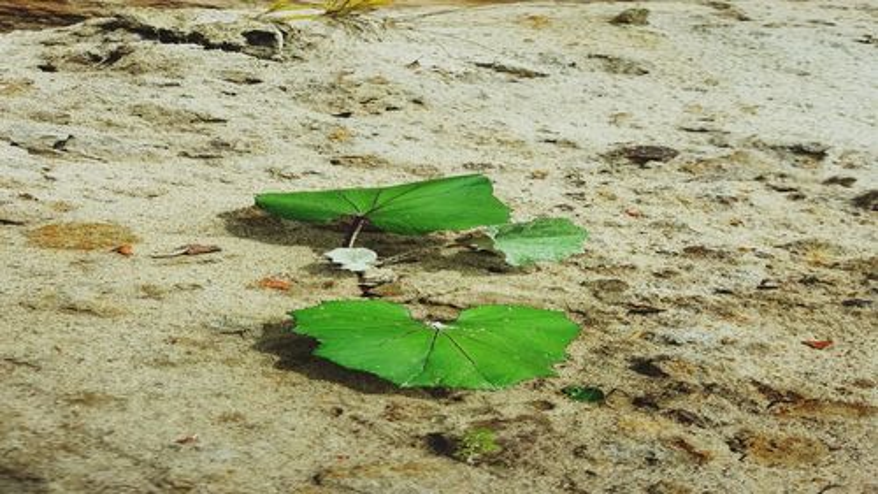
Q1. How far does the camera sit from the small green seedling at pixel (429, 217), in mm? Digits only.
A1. 545

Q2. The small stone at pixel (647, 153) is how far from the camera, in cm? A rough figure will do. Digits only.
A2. 67

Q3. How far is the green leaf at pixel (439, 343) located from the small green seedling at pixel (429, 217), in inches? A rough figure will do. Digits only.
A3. 4

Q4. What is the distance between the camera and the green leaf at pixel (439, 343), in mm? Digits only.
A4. 460

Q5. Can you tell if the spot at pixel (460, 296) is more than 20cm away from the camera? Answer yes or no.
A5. yes

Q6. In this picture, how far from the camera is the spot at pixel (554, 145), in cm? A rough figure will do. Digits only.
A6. 68

